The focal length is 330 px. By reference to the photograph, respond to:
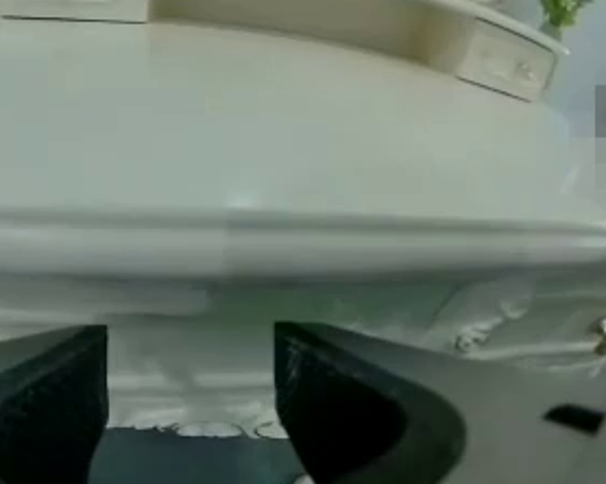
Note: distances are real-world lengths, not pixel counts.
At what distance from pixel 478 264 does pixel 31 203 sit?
5.66 inches

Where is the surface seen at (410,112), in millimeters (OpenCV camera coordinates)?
(69, -75, 196)

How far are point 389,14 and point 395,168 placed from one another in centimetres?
39.5

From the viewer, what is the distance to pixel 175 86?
0.133 m

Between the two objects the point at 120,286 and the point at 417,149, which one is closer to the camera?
the point at 120,286

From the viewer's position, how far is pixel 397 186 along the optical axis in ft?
0.394

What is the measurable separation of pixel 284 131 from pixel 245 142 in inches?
0.92

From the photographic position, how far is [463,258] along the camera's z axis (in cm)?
11.8

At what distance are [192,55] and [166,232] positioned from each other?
0.162 metres

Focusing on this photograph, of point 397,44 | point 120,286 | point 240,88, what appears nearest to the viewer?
point 120,286

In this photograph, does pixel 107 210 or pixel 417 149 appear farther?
pixel 417 149

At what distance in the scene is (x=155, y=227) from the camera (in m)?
0.075

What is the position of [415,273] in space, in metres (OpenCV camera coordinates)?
(0.037, 0.011, 0.114)

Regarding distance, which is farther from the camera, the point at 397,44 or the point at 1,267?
the point at 397,44

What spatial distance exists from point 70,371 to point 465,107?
1.050ft

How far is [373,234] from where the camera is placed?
0.101 meters

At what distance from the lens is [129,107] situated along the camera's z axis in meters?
0.112

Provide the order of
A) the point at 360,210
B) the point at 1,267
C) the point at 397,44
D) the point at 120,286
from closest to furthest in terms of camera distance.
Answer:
the point at 1,267
the point at 120,286
the point at 360,210
the point at 397,44

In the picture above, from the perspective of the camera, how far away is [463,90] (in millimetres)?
341

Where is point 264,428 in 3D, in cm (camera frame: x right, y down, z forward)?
(-1.9, 12.5, 21.6)

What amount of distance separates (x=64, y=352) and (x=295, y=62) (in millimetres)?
231

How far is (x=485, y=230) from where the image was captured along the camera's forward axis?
0.394 feet

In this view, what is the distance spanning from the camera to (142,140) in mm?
97
